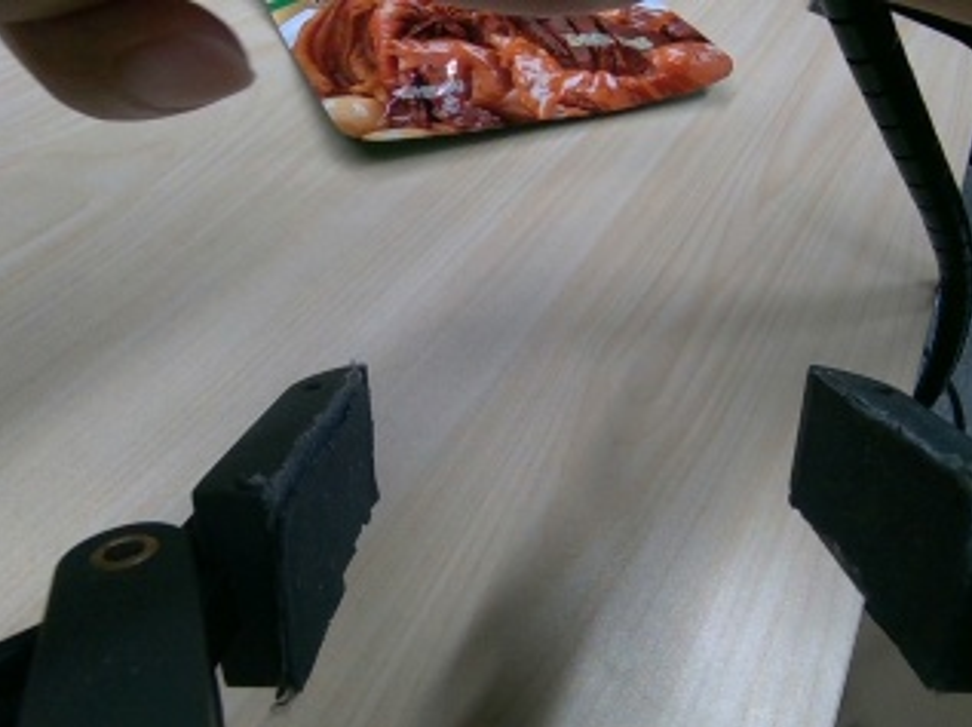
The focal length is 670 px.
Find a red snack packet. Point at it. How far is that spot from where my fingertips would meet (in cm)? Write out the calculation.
Where the fingertips would meet: pixel (584, 412), depth ≈ 11.4 cm
Red snack packet: pixel (421, 69), depth ≈ 22.8 cm
Ahead = object depth - fingertip depth = 22.8 - 11.4 = 11.4 cm
Right of the fingertips ≈ -4.6 cm
Down from the fingertips ≈ -11.0 cm
Distance = sqrt(ahead^2 + right^2 + down^2) = sqrt(11.4^2 + (-4.6)^2 + (-11.0)^2) = 16.5 cm
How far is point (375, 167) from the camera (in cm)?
21.3
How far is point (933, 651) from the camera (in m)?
0.072
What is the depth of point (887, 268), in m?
0.229
